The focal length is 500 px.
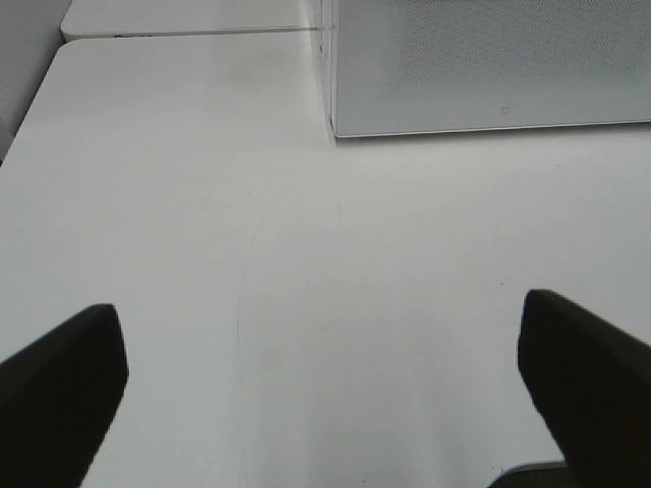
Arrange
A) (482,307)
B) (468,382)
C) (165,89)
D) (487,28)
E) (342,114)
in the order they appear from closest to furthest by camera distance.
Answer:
(468,382) → (482,307) → (487,28) → (342,114) → (165,89)

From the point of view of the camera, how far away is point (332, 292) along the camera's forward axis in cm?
41.4

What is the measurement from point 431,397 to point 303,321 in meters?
0.110

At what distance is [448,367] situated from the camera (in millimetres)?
372

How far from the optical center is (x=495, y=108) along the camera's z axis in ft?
1.657

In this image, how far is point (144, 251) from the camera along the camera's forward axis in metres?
0.443

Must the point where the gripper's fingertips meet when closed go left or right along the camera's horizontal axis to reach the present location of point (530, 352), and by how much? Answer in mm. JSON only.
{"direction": "right", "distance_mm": 48}

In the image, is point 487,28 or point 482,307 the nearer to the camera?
point 482,307

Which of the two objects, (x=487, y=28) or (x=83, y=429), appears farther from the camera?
(x=487, y=28)

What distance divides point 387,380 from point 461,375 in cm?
5.5

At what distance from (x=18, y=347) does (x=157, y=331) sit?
0.102m

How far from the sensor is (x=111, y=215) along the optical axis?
1.544ft

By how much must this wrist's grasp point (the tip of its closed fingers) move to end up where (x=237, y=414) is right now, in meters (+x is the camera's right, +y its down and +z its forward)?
(-0.059, 0.101, 0.228)

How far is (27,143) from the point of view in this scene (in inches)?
21.16

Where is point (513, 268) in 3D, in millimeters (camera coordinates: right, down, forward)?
(162, 40, 430)

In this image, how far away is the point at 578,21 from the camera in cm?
43.7

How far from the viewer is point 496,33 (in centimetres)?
44.0

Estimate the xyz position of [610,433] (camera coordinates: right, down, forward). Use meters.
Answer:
(0.051, 0.037, 0.089)

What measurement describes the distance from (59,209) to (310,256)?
243 millimetres

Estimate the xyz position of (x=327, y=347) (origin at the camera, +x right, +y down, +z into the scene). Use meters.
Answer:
(0.003, 0.095, 0.382)

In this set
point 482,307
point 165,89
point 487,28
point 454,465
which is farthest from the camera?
point 165,89

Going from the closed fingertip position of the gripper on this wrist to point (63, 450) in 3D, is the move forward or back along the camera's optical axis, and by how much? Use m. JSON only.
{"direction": "back", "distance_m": 0.025}

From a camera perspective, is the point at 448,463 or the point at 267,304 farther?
the point at 267,304

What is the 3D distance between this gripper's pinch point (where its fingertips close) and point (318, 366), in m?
0.262

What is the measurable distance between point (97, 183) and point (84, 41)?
0.283 metres

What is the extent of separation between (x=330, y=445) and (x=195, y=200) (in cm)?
25.8

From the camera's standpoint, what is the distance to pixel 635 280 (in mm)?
423
